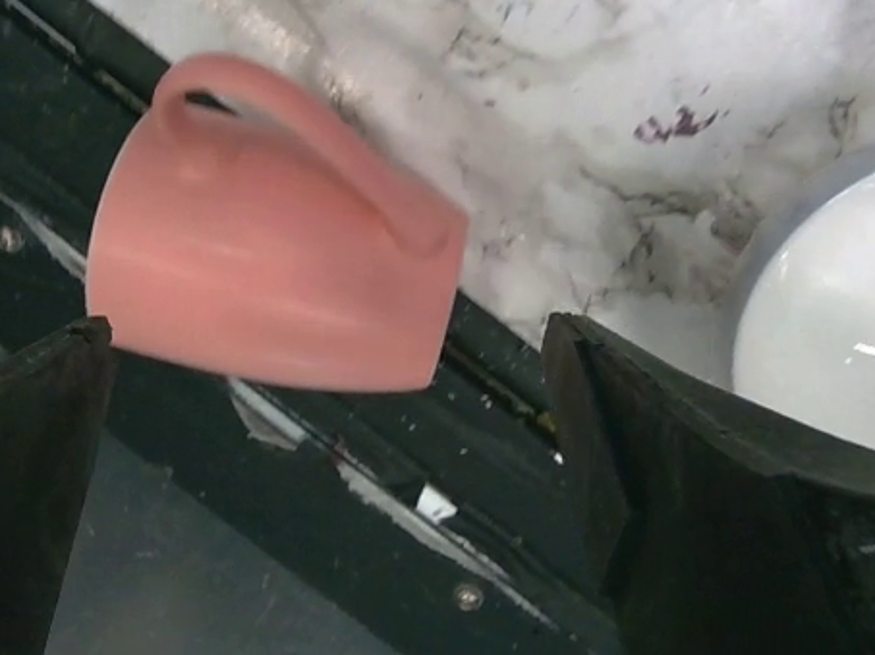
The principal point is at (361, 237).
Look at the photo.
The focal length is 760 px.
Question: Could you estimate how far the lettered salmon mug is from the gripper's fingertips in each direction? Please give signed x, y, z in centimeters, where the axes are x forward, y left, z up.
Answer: (6.1, 2.1, 1.6)

